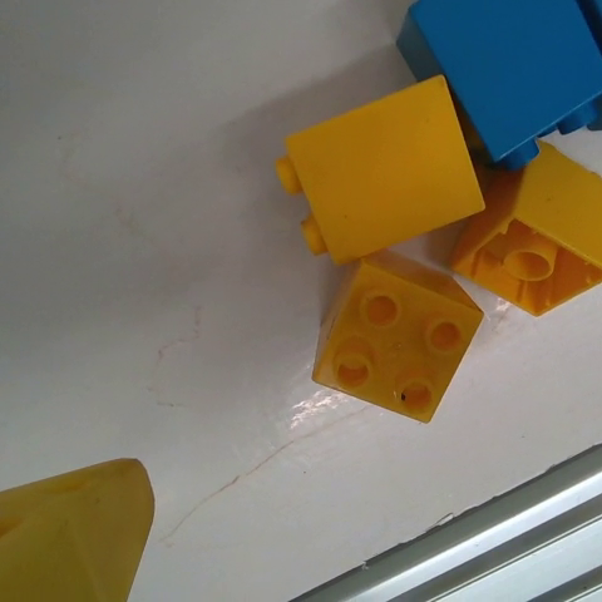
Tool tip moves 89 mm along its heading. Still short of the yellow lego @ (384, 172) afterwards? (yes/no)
No.
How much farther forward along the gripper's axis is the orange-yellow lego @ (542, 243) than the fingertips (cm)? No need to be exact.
5 cm.
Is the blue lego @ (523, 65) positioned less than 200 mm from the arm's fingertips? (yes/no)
Yes.
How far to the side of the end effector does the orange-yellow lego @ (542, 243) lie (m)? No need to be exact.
Right by 0.04 m.
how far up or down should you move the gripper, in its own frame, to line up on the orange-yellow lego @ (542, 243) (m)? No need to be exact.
Up by 0.03 m.
